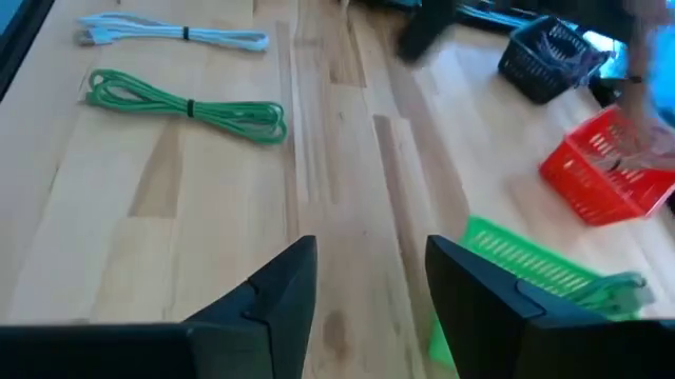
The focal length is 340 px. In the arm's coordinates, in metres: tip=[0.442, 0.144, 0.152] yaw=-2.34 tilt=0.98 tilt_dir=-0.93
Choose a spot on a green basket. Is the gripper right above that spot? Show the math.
Green basket: at (519, 256)
Where the gripper would land: (306, 341)
Offset right in the image ≈ 0.167 m
Offset up in the image ≈ 0.066 m
Image right, in the arm's axes = (cos(yaw), sin(yaw)) = (cos(-2.34), sin(-2.34)) = (-0.696, -0.718)
Image up, in the arm's axes = (-sin(yaw), cos(yaw)) = (0.718, -0.696)
Move = offset right · image right + offset up · image up = 0.167 · (-0.696, -0.718) + 0.066 · (0.718, -0.696) = (-0.069, -0.166) m
Goal = tip + move = (0.442, 0.144) + (-0.069, -0.166) = (0.373, -0.022) m
Length of the move = √((-0.069)² + (-0.166)²) = 0.180 m
Lined up (within 0.02 m)? 0.180 ≥ 0.02, so no
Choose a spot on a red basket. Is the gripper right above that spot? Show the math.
Red basket: at (613, 196)
Where the gripper would land: (306, 341)
Offset right in the image ≈ 0.305 m
Offset up in the image ≈ 0.145 m
Image right, in the arm's axes = (cos(yaw), sin(yaw)) = (cos(-2.34), sin(-2.34)) = (-0.696, -0.718)
Image up, in the arm's axes = (-sin(yaw), cos(yaw)) = (0.718, -0.696)
Move = offset right · image right + offset up · image up = 0.305 · (-0.696, -0.718) + 0.145 · (0.718, -0.696) = (-0.108, -0.320) m
Goal = tip + move = (0.442, 0.144) + (-0.108, -0.320) = (0.334, -0.176) m
Length of the move = √((-0.108)² + (-0.320)²) = 0.338 m
Lined up (within 0.02 m)? 0.338 ≥ 0.02, so no
